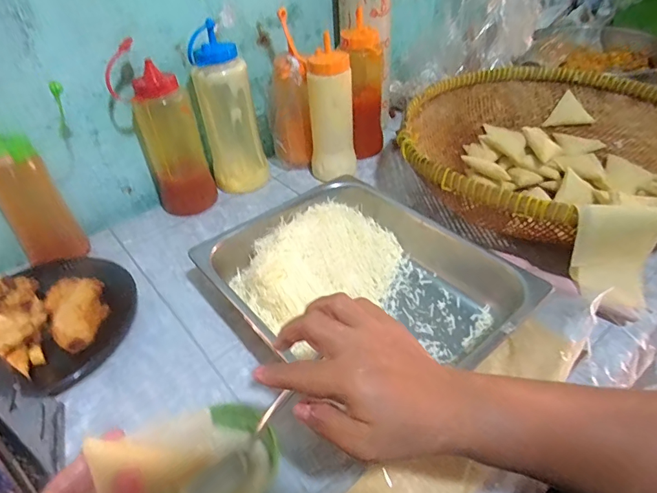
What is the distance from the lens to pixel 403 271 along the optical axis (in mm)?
554

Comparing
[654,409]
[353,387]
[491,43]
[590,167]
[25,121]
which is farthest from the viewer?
[491,43]

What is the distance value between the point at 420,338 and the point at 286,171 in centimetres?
40.6

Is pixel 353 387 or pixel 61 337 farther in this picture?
pixel 61 337

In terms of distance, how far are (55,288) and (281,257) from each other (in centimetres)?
28.8

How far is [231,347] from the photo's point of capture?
0.48 metres

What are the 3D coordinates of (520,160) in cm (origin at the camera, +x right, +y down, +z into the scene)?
(29.8, -13.4, 68.5)

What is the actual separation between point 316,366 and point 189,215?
0.48m

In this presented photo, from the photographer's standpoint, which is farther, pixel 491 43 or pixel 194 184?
pixel 491 43

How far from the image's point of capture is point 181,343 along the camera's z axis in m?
0.48

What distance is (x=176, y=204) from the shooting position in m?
0.67

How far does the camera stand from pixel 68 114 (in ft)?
1.88

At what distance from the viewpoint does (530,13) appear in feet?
2.48

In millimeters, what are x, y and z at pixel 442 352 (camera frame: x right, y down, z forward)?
(120, 112, 460)

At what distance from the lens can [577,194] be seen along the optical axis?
24.52 inches

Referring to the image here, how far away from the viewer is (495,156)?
27.47 inches

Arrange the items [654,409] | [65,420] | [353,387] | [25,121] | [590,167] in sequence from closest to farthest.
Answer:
[353,387] < [654,409] < [65,420] < [25,121] < [590,167]

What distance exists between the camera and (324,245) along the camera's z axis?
1.763ft

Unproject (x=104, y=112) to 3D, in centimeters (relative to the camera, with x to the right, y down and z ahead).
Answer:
(-31.6, -18.8, 60.2)

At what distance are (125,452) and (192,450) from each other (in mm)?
42

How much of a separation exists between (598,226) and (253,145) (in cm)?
48.7

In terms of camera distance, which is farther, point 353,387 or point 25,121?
point 25,121

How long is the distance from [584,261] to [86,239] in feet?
2.11
